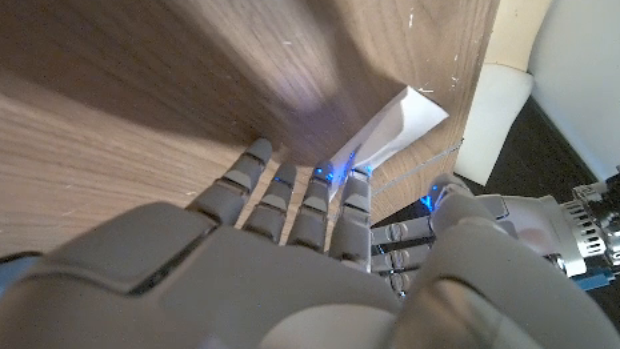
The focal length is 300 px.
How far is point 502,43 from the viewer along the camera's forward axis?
4.514ft

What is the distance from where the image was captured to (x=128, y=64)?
4.76 inches

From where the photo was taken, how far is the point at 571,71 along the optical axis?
4.465ft

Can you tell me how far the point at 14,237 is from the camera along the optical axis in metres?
0.182

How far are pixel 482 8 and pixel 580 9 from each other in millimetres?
1537

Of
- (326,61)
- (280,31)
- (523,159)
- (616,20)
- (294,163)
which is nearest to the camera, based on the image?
(280,31)

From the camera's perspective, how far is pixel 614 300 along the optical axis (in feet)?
4.323

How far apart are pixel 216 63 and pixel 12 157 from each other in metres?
0.094

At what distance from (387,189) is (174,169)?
313mm

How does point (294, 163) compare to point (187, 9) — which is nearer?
point (187, 9)

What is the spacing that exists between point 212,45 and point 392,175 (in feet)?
0.973

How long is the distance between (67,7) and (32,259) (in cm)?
17.2

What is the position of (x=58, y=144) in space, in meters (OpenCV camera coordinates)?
(-0.111, -0.012, 0.140)

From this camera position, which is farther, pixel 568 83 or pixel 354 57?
pixel 568 83

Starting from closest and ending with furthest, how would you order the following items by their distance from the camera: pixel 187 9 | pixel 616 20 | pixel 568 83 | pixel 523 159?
pixel 187 9
pixel 616 20
pixel 568 83
pixel 523 159

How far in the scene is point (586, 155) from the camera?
151.1 cm

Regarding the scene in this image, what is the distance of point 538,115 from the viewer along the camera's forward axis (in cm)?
169.5

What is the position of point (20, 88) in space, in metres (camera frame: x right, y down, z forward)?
(-0.102, -0.028, 0.114)

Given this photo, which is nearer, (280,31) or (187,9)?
(187,9)

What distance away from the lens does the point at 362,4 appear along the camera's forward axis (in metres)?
0.139

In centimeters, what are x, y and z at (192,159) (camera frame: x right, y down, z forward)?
(-7.0, -0.9, 18.6)

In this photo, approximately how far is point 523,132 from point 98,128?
2147 millimetres

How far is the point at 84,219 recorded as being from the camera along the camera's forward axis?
0.193 meters
